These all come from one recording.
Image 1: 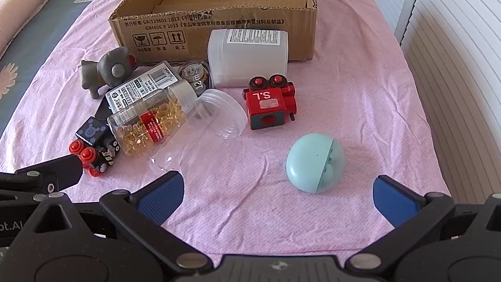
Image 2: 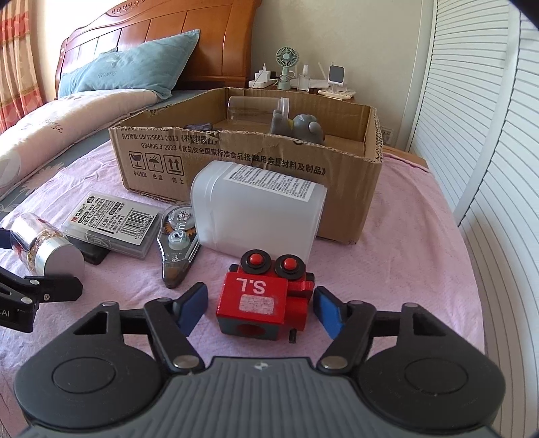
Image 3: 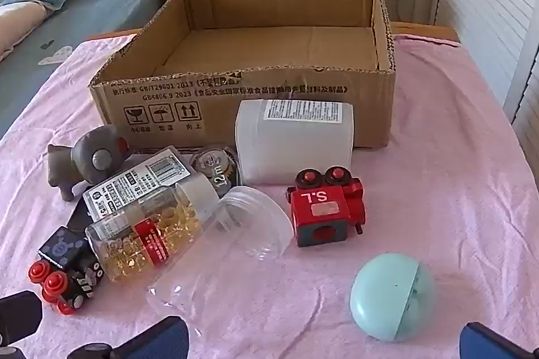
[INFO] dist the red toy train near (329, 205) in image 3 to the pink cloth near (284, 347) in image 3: 9.8 centimetres
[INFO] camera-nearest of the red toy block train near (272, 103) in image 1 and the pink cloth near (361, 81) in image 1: the red toy block train
